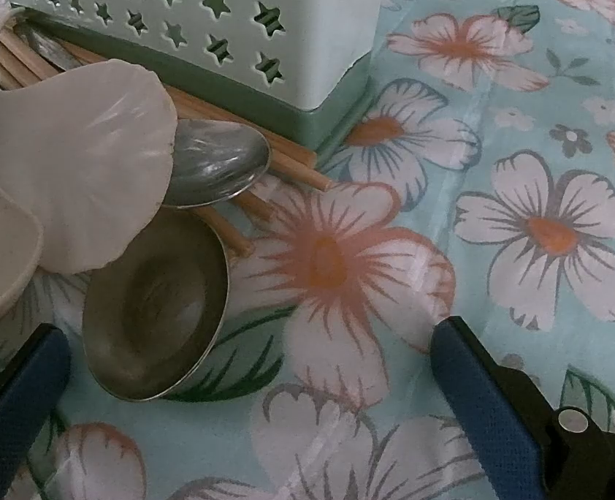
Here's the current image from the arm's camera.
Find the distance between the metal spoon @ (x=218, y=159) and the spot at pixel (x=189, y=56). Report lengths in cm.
4.8 cm.
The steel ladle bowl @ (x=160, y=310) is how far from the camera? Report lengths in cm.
10.5 cm.
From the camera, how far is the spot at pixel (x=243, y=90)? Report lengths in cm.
13.3 cm.
